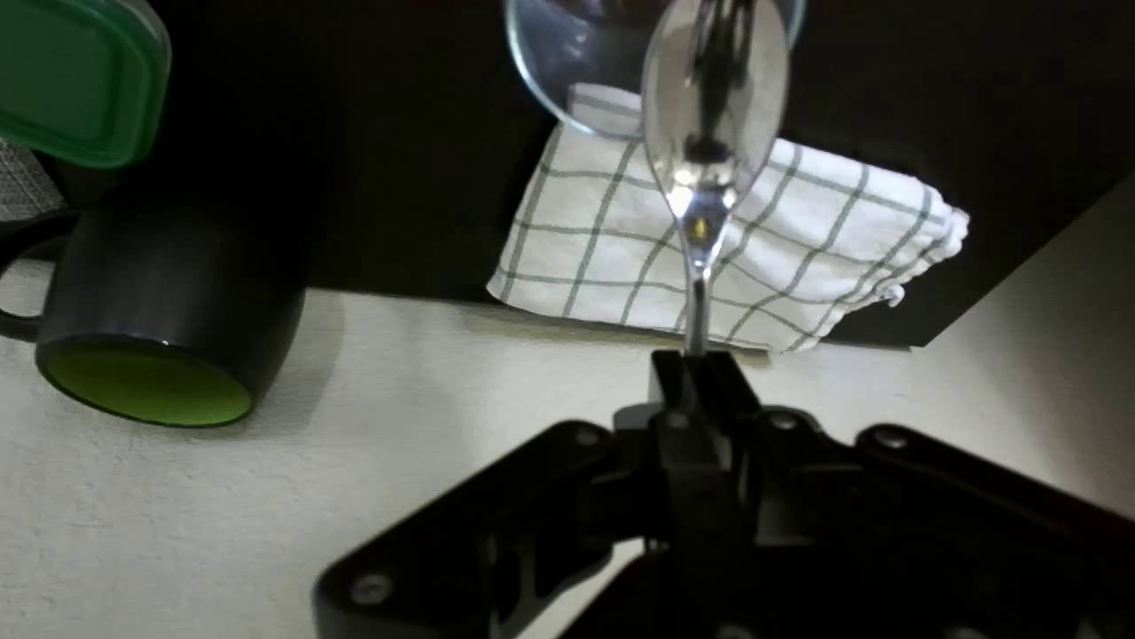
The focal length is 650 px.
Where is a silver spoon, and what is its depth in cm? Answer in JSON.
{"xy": [715, 72], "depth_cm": 14.6}
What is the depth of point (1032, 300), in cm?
56.1
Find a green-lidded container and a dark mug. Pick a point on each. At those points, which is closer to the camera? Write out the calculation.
Green-lidded container: pixel (84, 47), depth ≈ 23.8 cm
Dark mug: pixel (163, 327), depth ≈ 27.0 cm
Compare the depths: 23.8 < 27.0
Answer: green-lidded container
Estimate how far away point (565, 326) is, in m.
0.447
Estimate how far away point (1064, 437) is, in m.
0.485
